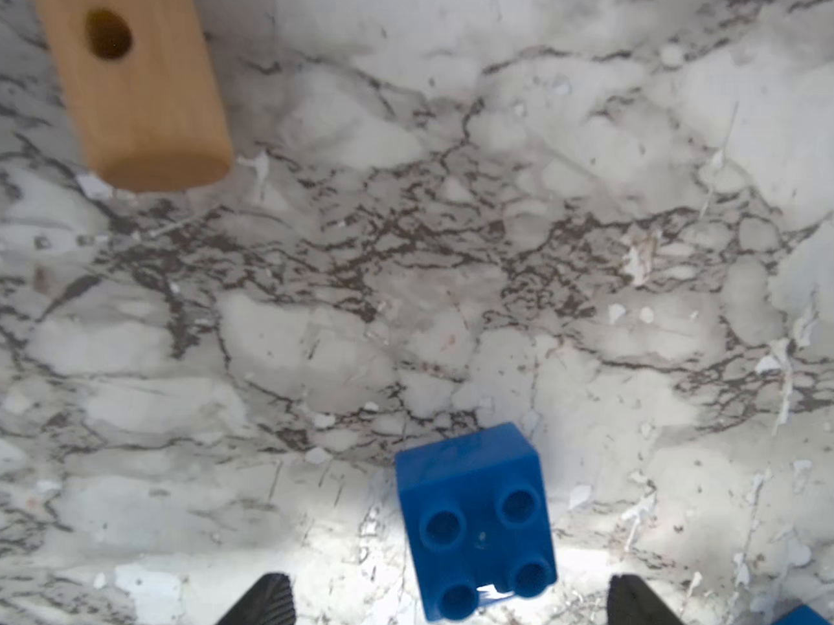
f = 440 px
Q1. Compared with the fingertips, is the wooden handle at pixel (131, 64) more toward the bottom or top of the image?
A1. top

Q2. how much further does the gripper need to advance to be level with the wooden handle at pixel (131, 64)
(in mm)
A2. 16mm

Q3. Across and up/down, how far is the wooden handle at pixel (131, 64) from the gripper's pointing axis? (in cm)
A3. 4.9cm left, 9.4cm up

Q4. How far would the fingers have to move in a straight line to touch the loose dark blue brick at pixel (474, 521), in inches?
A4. 0.7in

